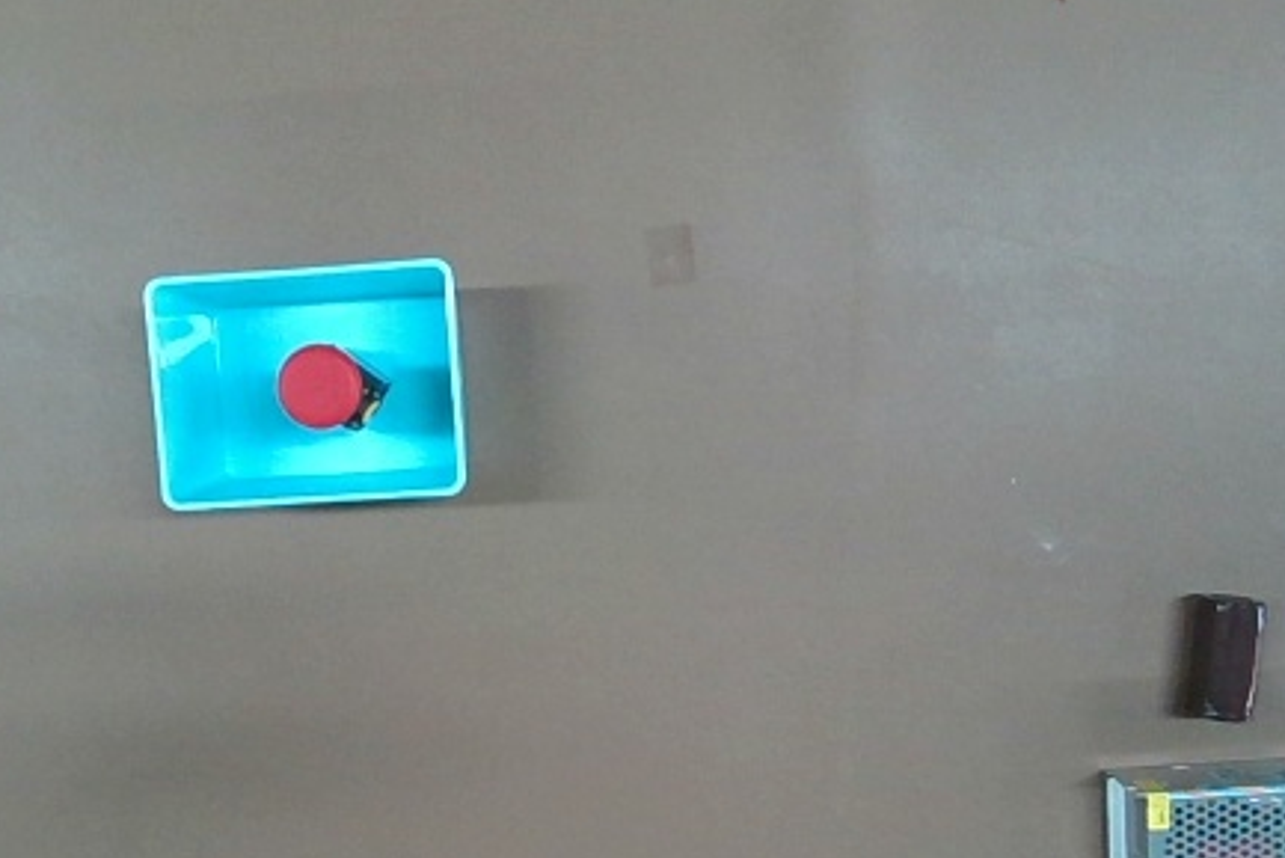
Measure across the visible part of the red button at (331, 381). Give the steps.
Actual size ~ 3.9 cm
Edges: (297, 424), (352, 357)
Size in the image = sqrt((352 - 297)**2 + (424 - 357)**2) = 87 px
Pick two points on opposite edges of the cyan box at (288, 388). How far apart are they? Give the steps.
Actual size ~ 15.2 cm
Edges: (156, 398), (461, 376)
Size in the image = sqrt((461 - 156)**2 + (398 - 376)**2) = 306 px
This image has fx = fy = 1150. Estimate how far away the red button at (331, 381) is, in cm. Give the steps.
Depth = focal length * actual size / size in the image = 1150 * 3.9 / 87 = 51.6 cm
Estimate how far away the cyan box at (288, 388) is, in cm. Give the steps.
Depth = focal length * actual size / size in the image = 1150 * 15.2 / 306 = 57.1 cm
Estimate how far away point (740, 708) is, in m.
0.61
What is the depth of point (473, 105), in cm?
58.4
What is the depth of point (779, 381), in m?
0.59
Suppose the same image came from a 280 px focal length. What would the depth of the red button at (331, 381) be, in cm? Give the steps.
Depth = focal length * actual size / size in the image = 280 * 3.9 / 87 = 12.6 cm
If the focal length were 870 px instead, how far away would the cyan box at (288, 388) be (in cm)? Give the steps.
Depth = focal length * actual size / size in the image = 870 * 15.2 / 306 = 43.2 cm
